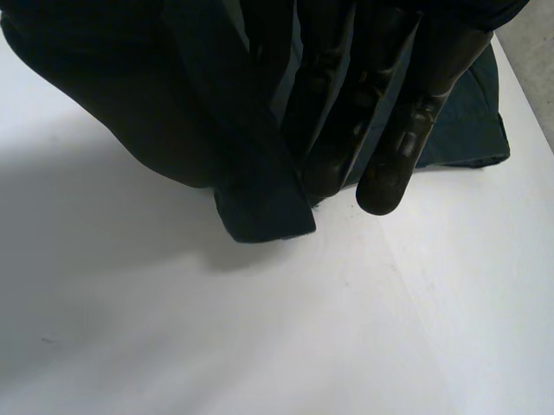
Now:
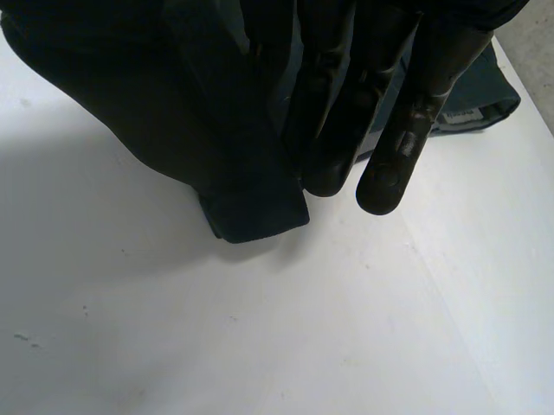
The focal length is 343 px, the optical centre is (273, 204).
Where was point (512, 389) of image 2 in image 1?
[477, 400]
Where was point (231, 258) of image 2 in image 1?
[224, 279]
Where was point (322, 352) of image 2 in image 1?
[300, 363]
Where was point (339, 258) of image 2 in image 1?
[323, 278]
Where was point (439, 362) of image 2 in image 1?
[409, 374]
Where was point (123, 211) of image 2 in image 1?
[132, 237]
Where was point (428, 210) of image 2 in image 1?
[413, 232]
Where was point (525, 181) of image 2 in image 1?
[516, 200]
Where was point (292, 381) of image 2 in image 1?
[271, 388]
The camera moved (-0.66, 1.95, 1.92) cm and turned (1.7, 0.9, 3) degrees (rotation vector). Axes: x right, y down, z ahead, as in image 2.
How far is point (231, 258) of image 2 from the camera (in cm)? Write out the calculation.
Same point in image 1: (224, 279)
Lens distortion: small
With the camera's turn undone = (224, 279) rotated by (-1.7, -0.9, -3) degrees = (222, 293)
Parallax in y = 293 - 258 = 35 px
Pixels from centre = 293 - 204 = 89 px
Depth = (focal length × move down - pixels from centre × move ahead) / parallax = (343 × 1.95 - 89 × 1.92) / 35 = (668.85 - 170.88) / 35 = 497.97 / 35 = 14.2 cm
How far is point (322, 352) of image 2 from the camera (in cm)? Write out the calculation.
Same point in image 1: (300, 363)
Lens distortion: small
With the camera's turn undone = (300, 363) rotated by (-1.7, -0.9, -3) degrees = (304, 374)
Parallax in y = 374 - 352 = 22 px
Pixels from centre = 374 - 204 = 170 px
Depth = (focal length × move down - pixels from centre × move ahead) / parallax = (343 × 1.95 - 170 × 1.92) / 22 = (668.85 - 326.4) / 22 = 342.45 / 22 = 15.6 cm
